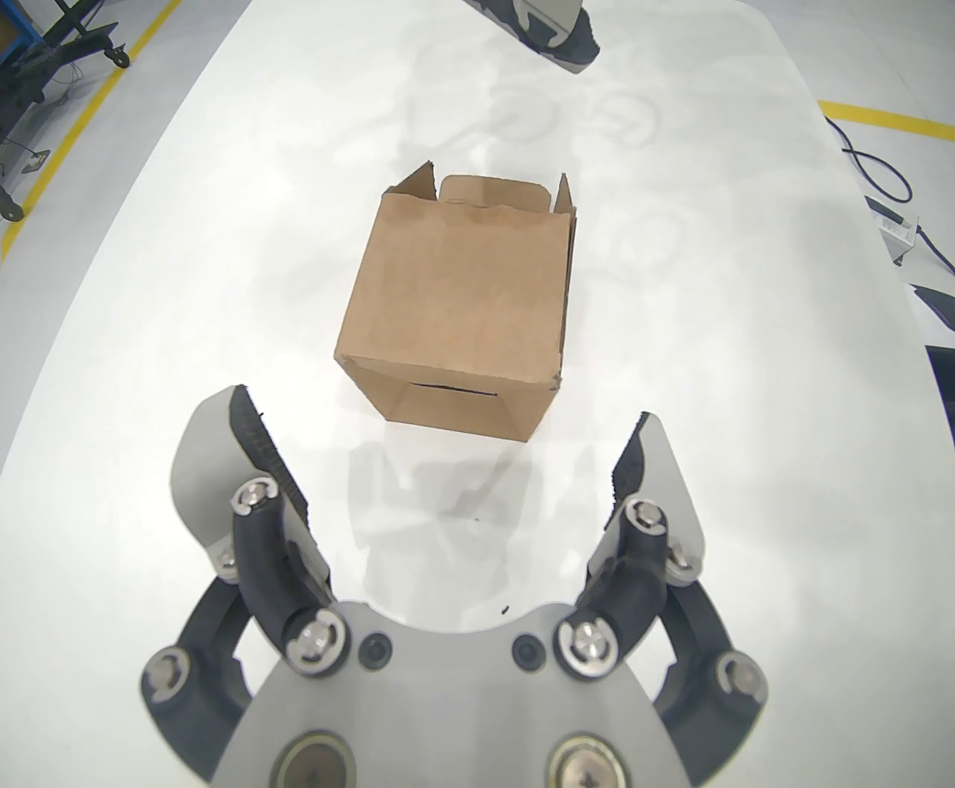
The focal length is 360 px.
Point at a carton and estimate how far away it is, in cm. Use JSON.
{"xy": [452, 327], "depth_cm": 12.8}
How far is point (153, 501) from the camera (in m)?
0.19
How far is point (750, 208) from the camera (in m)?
0.25
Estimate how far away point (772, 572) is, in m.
0.17
